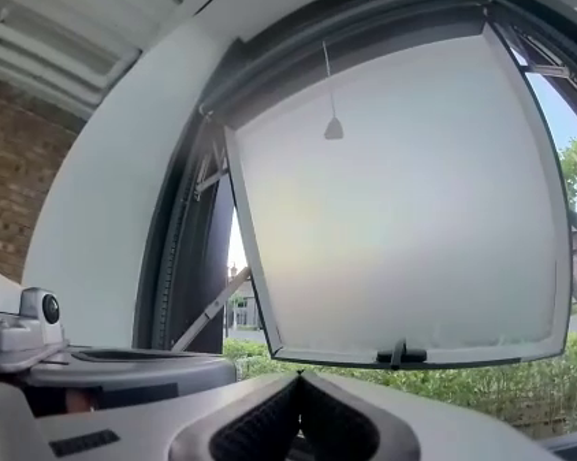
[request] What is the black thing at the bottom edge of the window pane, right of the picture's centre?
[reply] It is the window's black handle.
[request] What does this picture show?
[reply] It shows my gripper in front of a frosted window that is tilted open, with greenery outside.
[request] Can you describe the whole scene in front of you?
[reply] A large frosted window in a dark frame is propped open, with a pull cord hanging in front of it and green plants visible outside. To the left are a white wall surface and some brick, with part of a pale ceiling above. My gripper is at the bottom, and a white and grey device with a small camera-like lens sits at the lower left.
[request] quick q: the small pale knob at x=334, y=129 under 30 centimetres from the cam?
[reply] Nope.
